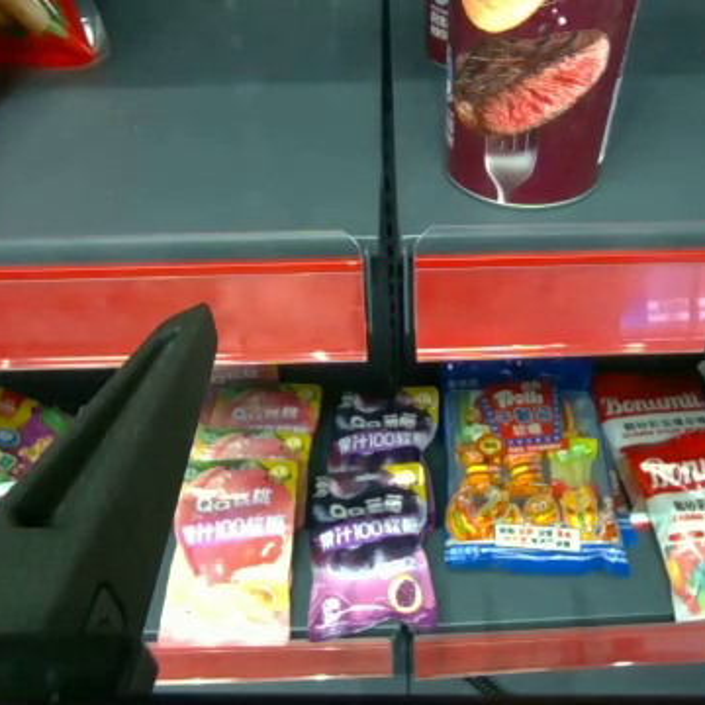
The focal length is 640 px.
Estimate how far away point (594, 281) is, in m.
0.228
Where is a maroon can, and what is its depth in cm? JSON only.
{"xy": [539, 49], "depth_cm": 20.3}
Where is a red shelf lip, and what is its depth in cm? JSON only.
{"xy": [508, 304], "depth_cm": 23.0}
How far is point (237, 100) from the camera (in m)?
0.308
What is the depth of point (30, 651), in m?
0.062
